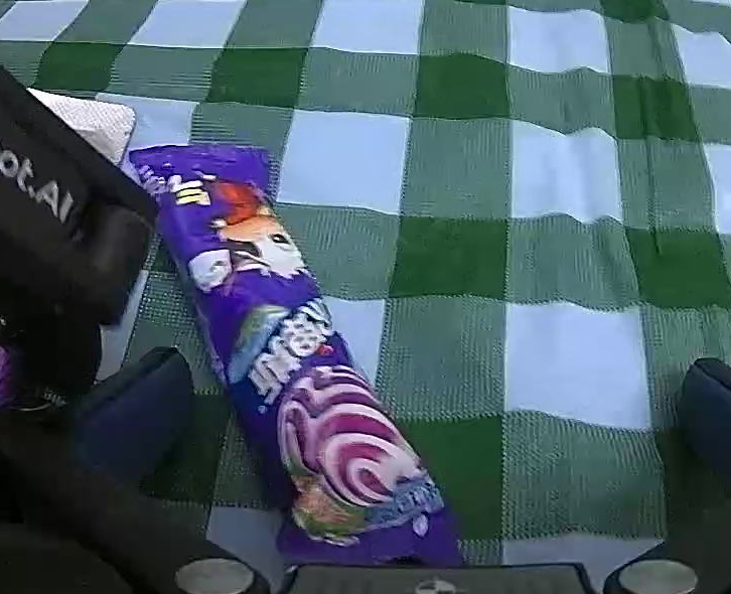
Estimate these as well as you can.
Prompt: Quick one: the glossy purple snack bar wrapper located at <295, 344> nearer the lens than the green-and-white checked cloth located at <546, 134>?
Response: Yes.

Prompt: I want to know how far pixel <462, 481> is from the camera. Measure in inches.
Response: Approx. 5.6 inches.

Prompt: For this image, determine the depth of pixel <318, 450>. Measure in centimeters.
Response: Approx. 13.0 centimeters.

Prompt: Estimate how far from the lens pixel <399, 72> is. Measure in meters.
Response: Approx. 0.214 meters.

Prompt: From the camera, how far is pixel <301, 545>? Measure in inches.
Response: Approx. 5.0 inches.

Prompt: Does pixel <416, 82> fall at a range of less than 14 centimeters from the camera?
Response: No.

